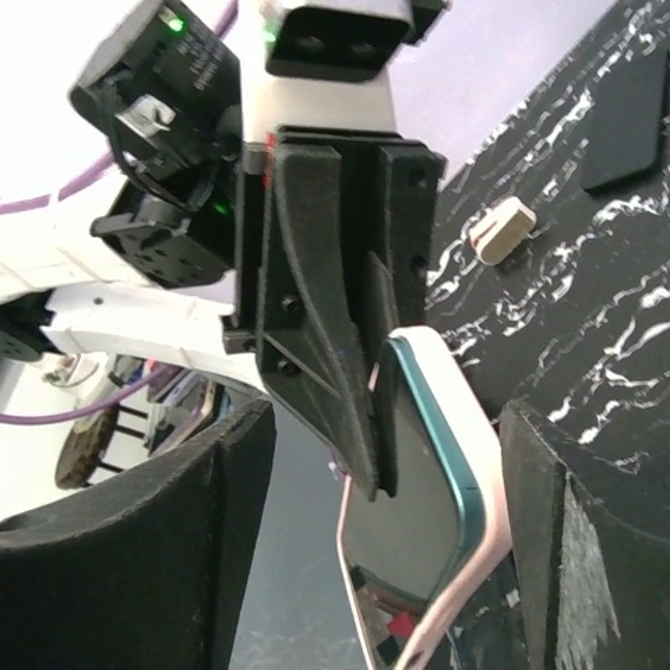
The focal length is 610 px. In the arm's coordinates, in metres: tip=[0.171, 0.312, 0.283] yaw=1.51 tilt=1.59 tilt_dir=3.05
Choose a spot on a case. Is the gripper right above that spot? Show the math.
Case: pixel (492, 519)
Spot straight below the gripper: (441, 443)
Gap right in the image ≈ 0.006 m
Gap up in the image ≈ -0.021 m
Image right, in the arm's axes = (cos(yaw), sin(yaw)) = (cos(1.51), sin(1.51)) = (0.061, 0.998)
Image up, in the arm's axes = (-sin(yaw), cos(yaw)) = (-0.998, 0.061)
Move = gap right × image right + gap up × image up = 0.006 × (0.061, 0.998) + (-0.021) × (-0.998, 0.061) = (0.021, 0.005) m
Goal = tip + move = (0.171, 0.312) + (0.021, 0.005) = (0.192, 0.317) m
Length of the move = √(0.021² + 0.005²) = 0.022 m
Lined up (within 0.02 m)? 0.022 ≥ 0.02, so no
